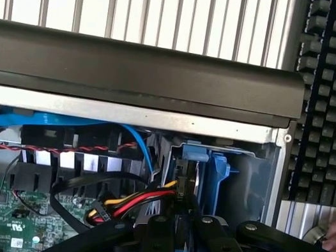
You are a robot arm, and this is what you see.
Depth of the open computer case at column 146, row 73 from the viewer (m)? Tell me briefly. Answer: It's roughly 0.145 metres from the lens.
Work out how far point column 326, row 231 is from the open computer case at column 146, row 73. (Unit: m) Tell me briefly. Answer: ~0.361 metres
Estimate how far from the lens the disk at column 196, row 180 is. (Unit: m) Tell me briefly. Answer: Estimated at 0.180 metres.
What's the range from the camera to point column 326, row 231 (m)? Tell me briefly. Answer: Roughly 0.353 metres.
